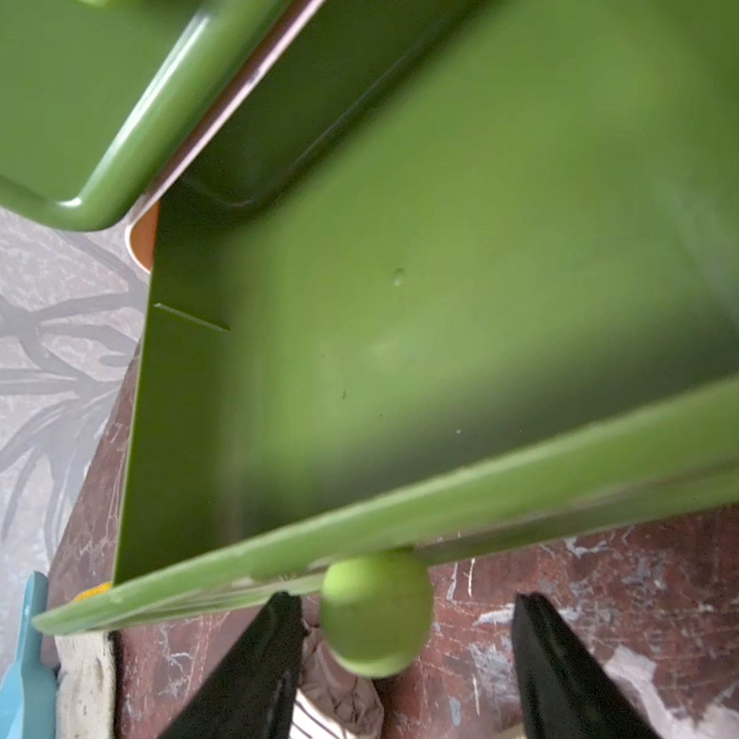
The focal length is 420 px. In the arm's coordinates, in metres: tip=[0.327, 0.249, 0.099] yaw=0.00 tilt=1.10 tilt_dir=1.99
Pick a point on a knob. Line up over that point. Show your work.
Knob: pixel (376, 613)
Where the gripper would land: (407, 609)
Offset right in the image ≈ 0.006 m, after correcting for the viewing angle (in raw pixels, the point is left of the landing spot)
Offset up in the image ≈ -0.001 m
Image right, in the arm's axes = (cos(yaw), sin(yaw)) = (cos(0.00), sin(0.00)) = (1.000, 0.000)
Image up, in the arm's axes = (-sin(yaw), cos(yaw)) = (0.000, 1.000)
Move = offset right · image right + offset up · image up = 0.006 · (1.000, 0.000) + (-0.001) · (0.000, 1.000) = (0.006, -0.001) m
New position = tip + move = (0.327, 0.249) + (0.006, -0.001) = (0.333, 0.248) m
Distance to move = √(0.006² + (-0.001)²) = 0.006 m
Lined up already (within 0.02 m)? 0.006 < 0.02, so yes
